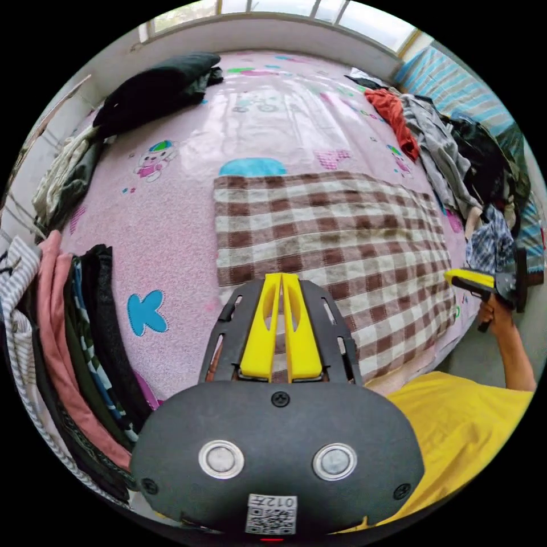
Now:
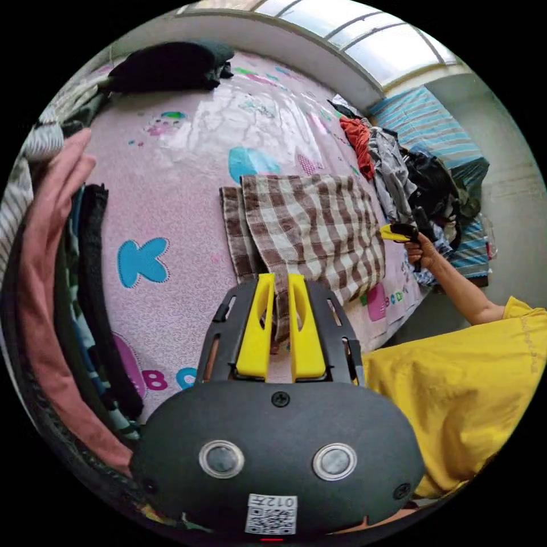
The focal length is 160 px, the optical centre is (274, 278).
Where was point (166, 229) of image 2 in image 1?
[161, 281]
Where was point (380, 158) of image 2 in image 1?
[422, 131]
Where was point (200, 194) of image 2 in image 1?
[188, 234]
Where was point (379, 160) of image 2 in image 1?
[421, 133]
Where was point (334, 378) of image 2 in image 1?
on the gripper
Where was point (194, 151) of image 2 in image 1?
[181, 183]
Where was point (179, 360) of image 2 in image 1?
hidden
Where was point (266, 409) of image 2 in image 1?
on the gripper
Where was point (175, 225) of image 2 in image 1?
[168, 275]
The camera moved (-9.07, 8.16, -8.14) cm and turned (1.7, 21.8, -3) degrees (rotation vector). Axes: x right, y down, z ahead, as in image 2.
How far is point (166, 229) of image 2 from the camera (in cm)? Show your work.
Match in image 1: (161, 281)
Lens distortion: too large to triangulate
Depth ≈ 23.3 cm
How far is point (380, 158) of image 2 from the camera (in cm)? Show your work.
Match in image 1: (422, 131)
Lens distortion: too large to triangulate
Depth ≈ 65.4 cm
